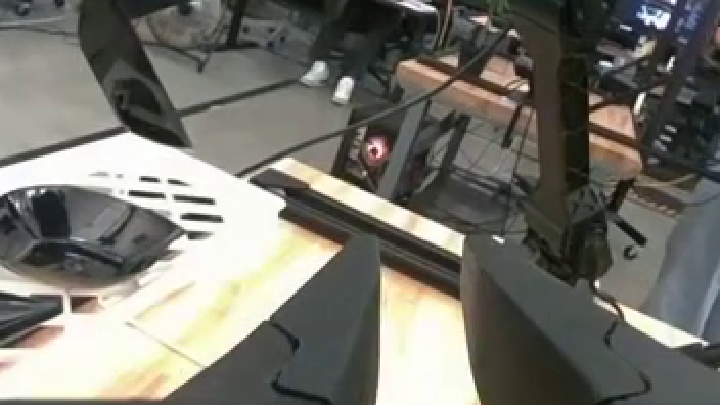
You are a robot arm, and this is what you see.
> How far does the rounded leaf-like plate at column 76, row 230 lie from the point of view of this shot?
Roughly 34.6 cm
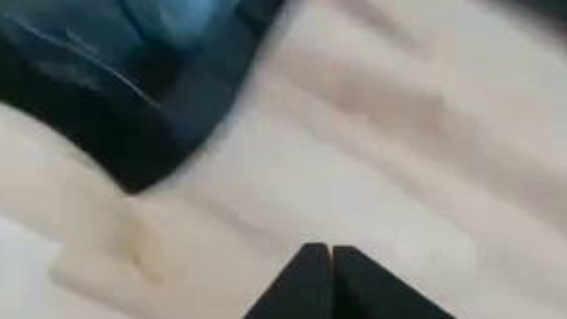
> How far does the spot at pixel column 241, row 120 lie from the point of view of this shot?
Roughly 34.6 cm
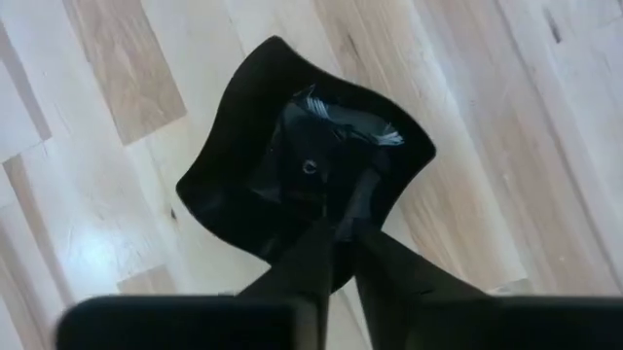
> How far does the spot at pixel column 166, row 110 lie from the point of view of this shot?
Roughly 18.2 cm
